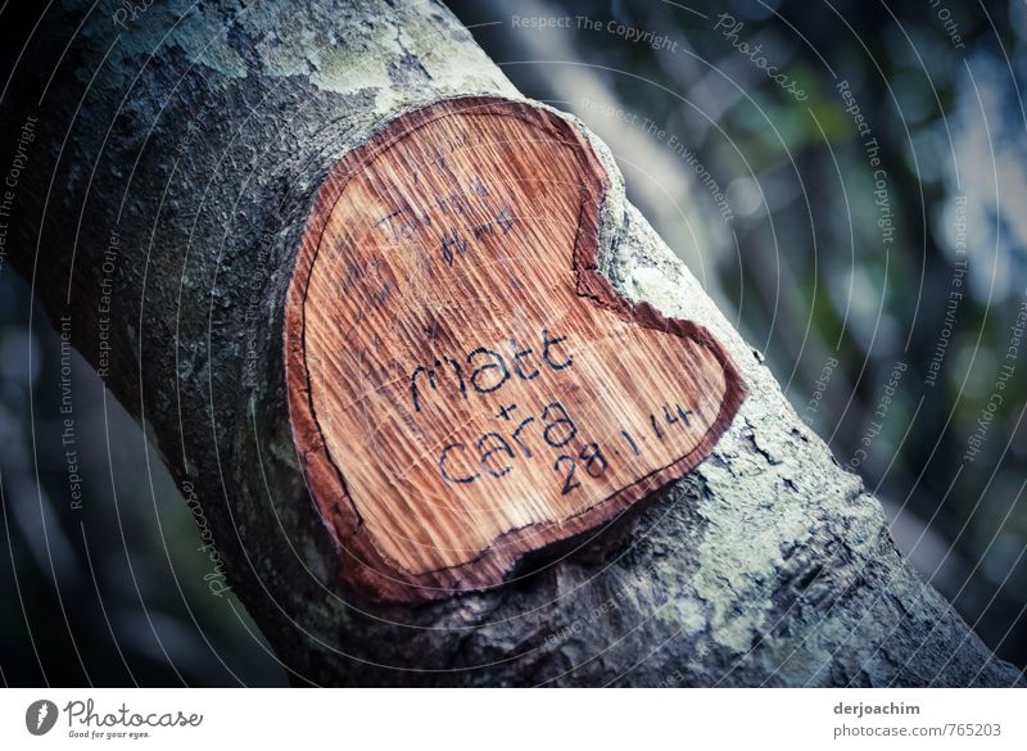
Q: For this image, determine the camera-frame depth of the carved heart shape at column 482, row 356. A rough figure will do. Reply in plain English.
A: Seen from the camera, the carved heart shape at column 482, row 356 lies at a depth of 37 centimetres.
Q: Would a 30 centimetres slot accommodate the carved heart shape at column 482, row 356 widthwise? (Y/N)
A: Y
